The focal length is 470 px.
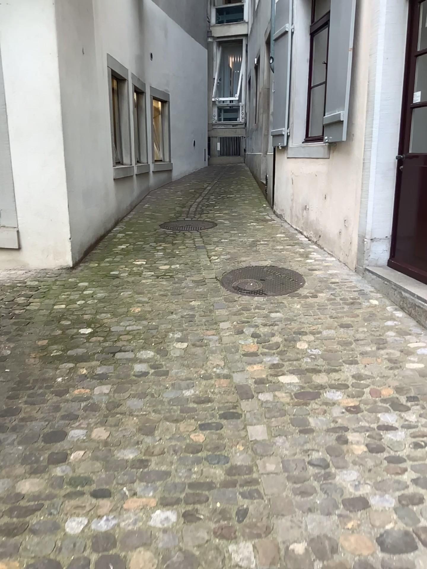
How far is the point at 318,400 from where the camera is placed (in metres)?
2.41

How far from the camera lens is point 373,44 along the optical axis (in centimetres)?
371

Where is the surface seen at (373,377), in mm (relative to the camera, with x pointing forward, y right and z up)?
(2578, 876, -542)

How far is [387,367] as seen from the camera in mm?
2680

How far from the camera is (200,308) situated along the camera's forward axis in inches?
139

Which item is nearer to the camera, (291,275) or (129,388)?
(129,388)

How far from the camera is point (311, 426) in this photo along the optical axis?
87.1 inches

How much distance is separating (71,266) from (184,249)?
1.15m

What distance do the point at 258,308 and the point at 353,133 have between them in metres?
1.83

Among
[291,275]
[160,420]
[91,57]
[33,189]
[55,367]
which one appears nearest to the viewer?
[160,420]

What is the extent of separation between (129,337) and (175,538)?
63.5 inches

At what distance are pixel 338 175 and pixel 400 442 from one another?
292 cm

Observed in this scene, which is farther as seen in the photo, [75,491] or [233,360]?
[233,360]

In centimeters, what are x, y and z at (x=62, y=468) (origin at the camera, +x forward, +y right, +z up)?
(201, -64, -81)

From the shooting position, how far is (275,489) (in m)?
1.87

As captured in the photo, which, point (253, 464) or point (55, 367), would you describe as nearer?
point (253, 464)

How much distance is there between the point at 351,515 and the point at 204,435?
0.72m

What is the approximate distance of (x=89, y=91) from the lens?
477 cm

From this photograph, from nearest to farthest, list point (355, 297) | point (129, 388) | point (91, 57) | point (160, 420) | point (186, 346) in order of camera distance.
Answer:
point (160, 420), point (129, 388), point (186, 346), point (355, 297), point (91, 57)

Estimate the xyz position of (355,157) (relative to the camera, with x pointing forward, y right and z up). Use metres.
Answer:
(4.06, 1.23, 1.03)

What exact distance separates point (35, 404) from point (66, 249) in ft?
7.56

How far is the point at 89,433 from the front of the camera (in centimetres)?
221

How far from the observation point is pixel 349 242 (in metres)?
4.21
